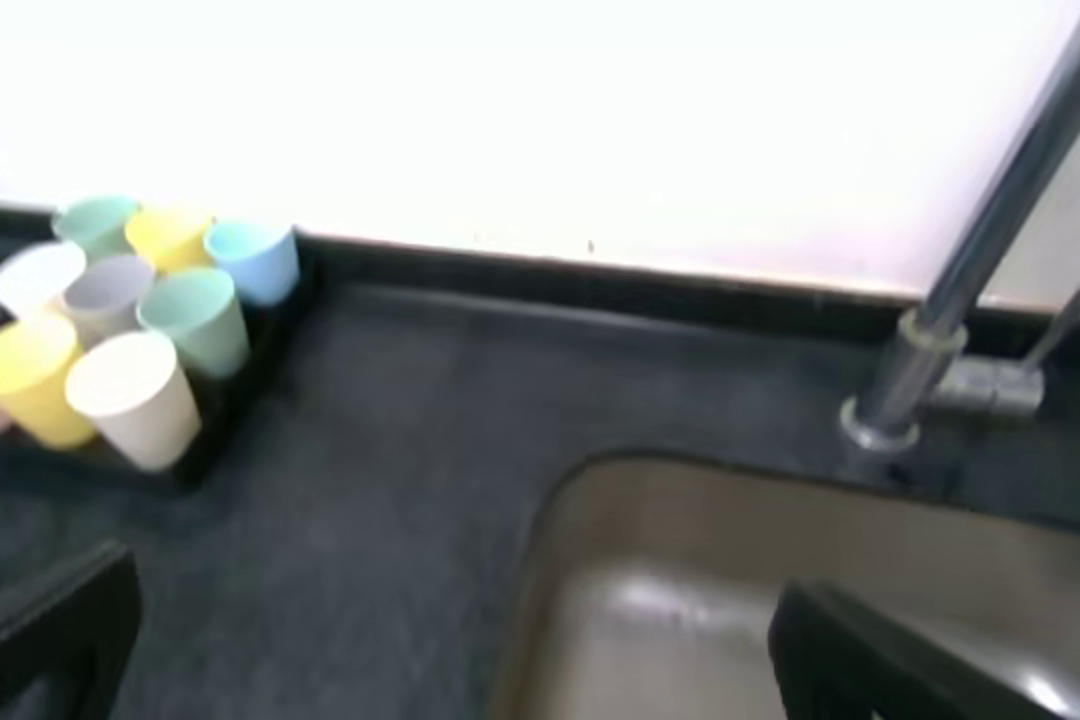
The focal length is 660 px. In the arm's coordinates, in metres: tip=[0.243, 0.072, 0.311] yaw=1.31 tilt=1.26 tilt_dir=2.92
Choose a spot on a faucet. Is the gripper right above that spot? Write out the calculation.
Faucet: pixel (959, 301)
Going straight down, the gripper lands: below the picture
Offset right in the picture ≈ 0.264 m
Offset up in the picture ≈ 0.247 m
Picture right, in the arm's axes = (cos(yaw), sin(yaw)) = (cos(1.31), sin(1.31)) = (0.258, 0.966)
Picture up, in the arm's axes = (-sin(yaw), cos(yaw)) = (-0.966, 0.258)
Move = offset right · picture right + offset up · picture up = 0.264 · (0.258, 0.966) + 0.247 · (-0.966, 0.258) = (-0.170, 0.319) m
Goal = tip + move = (0.243, 0.072) + (-0.170, 0.319) = (0.073, 0.391) m
Length of the move = √((-0.170)² + 0.319²) = 0.361 m
Lined up (within 0.02 m)? 0.361 ≥ 0.02, so no
